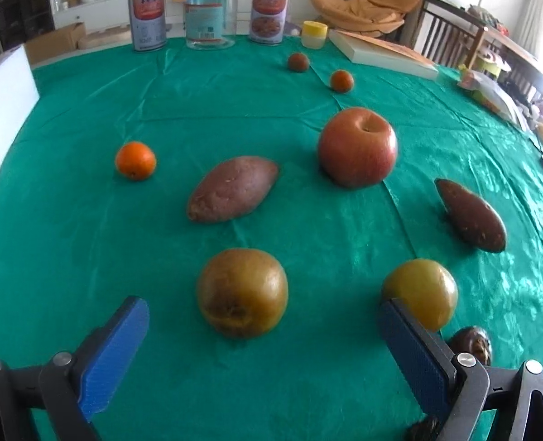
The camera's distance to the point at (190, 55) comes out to 384 mm.
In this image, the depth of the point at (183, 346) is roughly 144 mm.
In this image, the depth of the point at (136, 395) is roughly 122 mm.
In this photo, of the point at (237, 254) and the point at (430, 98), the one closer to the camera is the point at (237, 254).
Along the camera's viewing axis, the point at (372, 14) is 1548 mm out.
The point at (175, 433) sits 113 mm from the camera.
